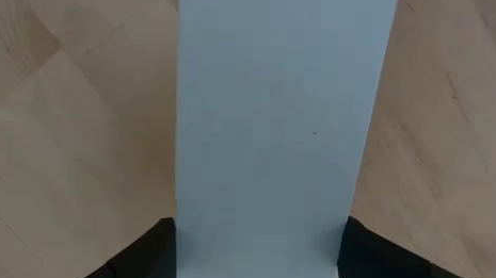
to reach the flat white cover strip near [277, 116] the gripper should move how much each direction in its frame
0.4 centimeters to the right, then 3.8 centimeters up, then 0.9 centimeters back
